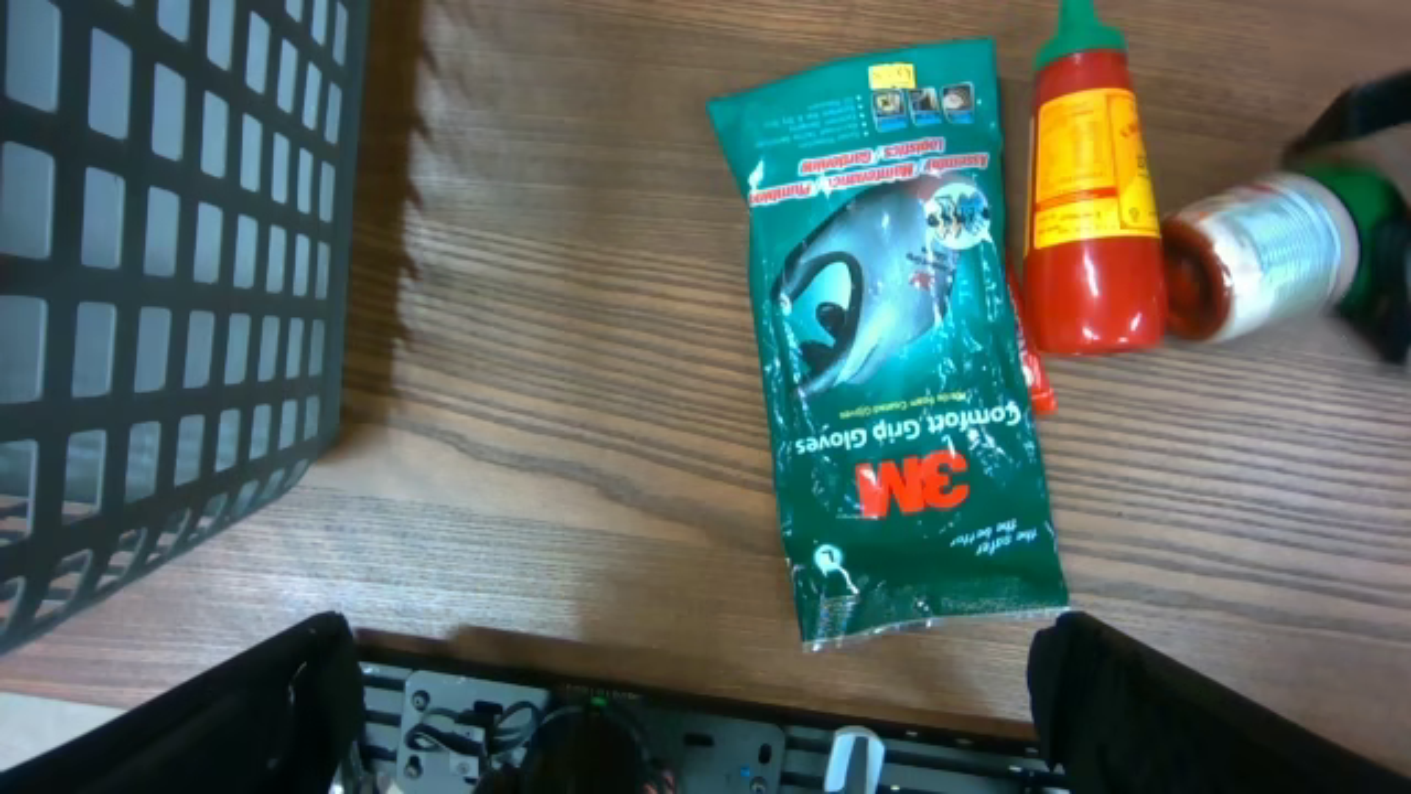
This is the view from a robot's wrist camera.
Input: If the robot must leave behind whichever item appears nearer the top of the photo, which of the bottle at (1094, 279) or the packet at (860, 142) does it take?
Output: the bottle
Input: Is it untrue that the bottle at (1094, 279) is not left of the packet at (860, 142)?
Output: no
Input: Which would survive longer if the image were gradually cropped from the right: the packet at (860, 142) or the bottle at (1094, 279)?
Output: the packet
